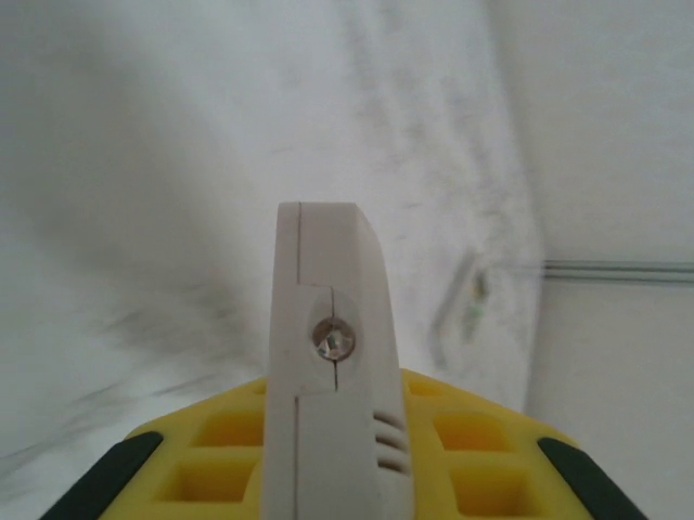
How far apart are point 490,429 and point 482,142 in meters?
0.461

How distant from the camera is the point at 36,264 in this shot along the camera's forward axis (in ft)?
0.402

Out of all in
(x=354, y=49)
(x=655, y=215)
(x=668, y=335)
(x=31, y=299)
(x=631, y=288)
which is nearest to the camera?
(x=31, y=299)

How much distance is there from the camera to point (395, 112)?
0.306 meters

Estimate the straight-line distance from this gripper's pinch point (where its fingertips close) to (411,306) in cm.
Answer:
24.5

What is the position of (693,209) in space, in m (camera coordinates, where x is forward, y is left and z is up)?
(0.652, -0.540, 0.075)

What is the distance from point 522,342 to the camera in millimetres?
690

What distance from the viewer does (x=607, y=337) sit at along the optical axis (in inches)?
30.72

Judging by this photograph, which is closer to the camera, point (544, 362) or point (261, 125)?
point (261, 125)

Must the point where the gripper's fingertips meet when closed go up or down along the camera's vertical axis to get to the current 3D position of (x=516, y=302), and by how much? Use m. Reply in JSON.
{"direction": "down", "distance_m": 0.039}

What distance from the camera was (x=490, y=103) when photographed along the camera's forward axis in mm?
511

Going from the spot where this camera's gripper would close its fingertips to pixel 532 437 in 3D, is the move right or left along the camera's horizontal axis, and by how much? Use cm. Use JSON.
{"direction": "right", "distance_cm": 2.7}

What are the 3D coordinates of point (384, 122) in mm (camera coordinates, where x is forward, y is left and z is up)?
(293, -27, 93)

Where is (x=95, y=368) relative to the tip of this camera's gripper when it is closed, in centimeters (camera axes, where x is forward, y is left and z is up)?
(4.2, 8.2, -0.6)

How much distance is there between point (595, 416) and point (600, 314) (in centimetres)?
19.7

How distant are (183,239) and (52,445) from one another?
3.08 inches

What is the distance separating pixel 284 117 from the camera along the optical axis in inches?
8.25

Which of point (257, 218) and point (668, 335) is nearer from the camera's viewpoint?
point (257, 218)

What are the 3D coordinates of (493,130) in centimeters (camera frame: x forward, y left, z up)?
(52.3, -18.3, 15.8)

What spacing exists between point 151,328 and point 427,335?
256 millimetres

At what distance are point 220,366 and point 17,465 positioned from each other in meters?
0.073

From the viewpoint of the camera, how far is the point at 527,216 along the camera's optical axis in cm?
70.2

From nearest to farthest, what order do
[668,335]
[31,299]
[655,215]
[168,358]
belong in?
[31,299]
[168,358]
[655,215]
[668,335]

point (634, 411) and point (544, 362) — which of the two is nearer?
point (634, 411)

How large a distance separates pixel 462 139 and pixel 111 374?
0.382 m

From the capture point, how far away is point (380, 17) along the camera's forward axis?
0.285 m

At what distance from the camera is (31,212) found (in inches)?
4.78
